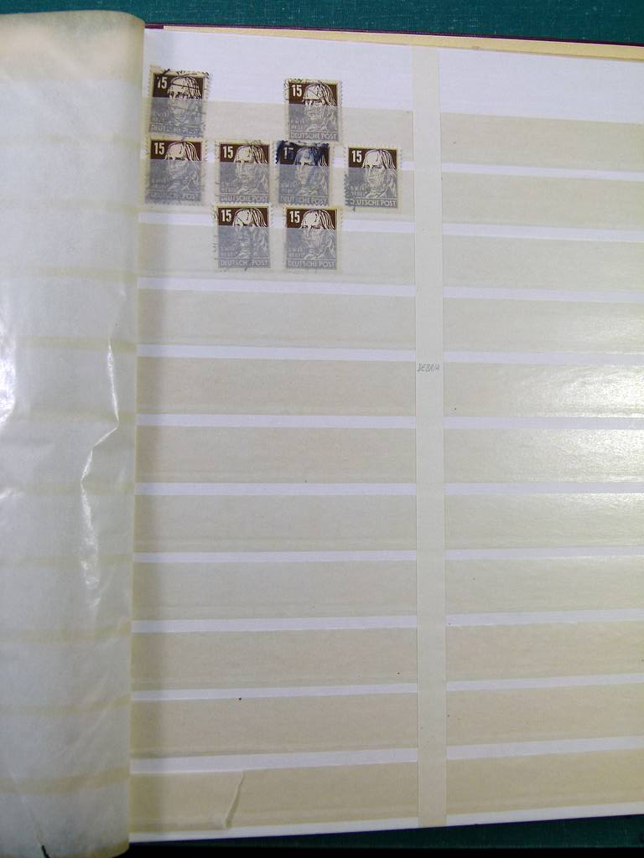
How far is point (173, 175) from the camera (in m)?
0.30
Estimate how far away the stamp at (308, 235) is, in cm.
30.7
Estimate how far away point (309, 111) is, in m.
0.31
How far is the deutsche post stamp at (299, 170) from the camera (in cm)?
30.8
